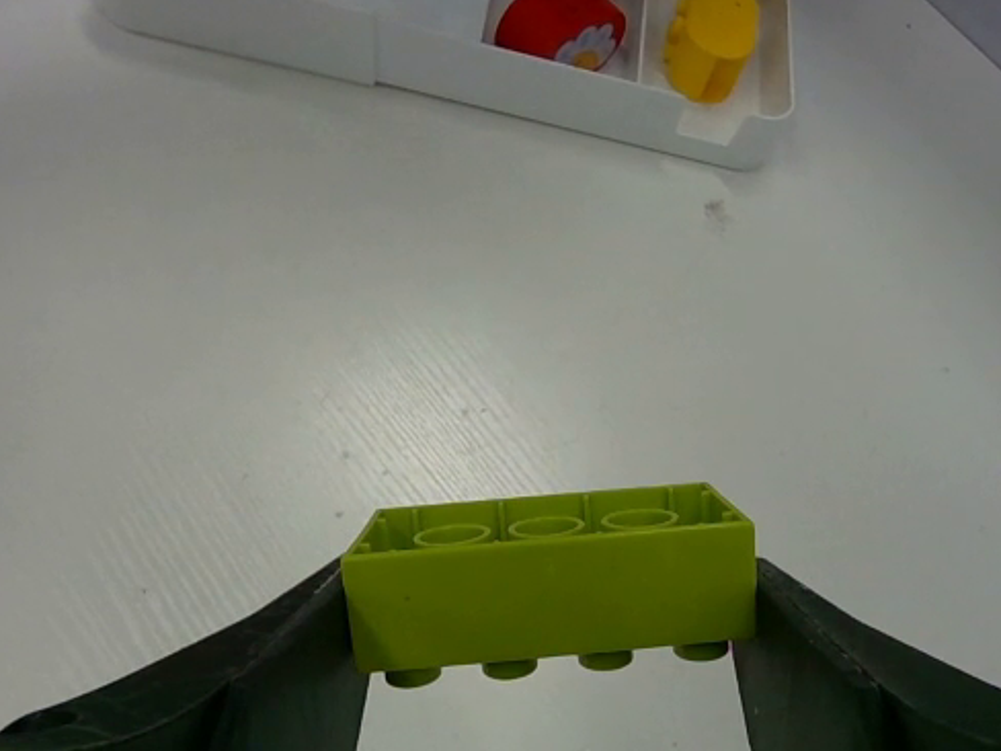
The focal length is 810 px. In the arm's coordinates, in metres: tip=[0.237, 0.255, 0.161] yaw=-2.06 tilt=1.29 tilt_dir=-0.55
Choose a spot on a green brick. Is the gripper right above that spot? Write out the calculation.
Green brick: at (509, 581)
Going straight down, the gripper lands at: (551, 573)
Error right in the picture ≈ -0.011 m
Error up in the picture ≈ -0.008 m
Picture right, in the arm's axes = (cos(yaw), sin(yaw)) = (cos(-2.06), sin(-2.06)) = (-0.470, -0.883)
Picture up, in the arm's axes = (-sin(yaw), cos(yaw)) = (0.883, -0.470)
Move = error right · picture right + error up · picture up = -0.011 · (-0.470, -0.883) + (-0.008) · (0.883, -0.470) = (-0.002, 0.013) m
Target = tip + move = (0.237, 0.255) + (-0.002, 0.013) = (0.235, 0.268) m
Length of the move = √((-0.002)² + 0.013²) = 0.013 m
Lined up (within 0.02 m)? 0.013 < 0.02, so yes
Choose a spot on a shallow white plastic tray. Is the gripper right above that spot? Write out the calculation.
Shallow white plastic tray: at (415, 31)
Going straight down, the gripper lands at: (551, 573)
Error right in the picture ≈ -0.041 m
Error up in the picture ≈ 0.292 m
Picture right, in the arm's axes = (cos(yaw), sin(yaw)) = (cos(-2.06), sin(-2.06)) = (-0.470, -0.883)
Picture up, in the arm's axes = (-sin(yaw), cos(yaw)) = (0.883, -0.470)
Move = error right · picture right + error up · picture up = -0.041 · (-0.470, -0.883) + 0.292 · (0.883, -0.470) = (0.277, -0.101) m
Target = tip + move = (0.237, 0.255) + (0.277, -0.101) = (0.514, 0.154) m
Length of the move = √(0.277² + (-0.101)²) = 0.295 m
Lined up (within 0.02 m)? 0.295 ≥ 0.02, so no
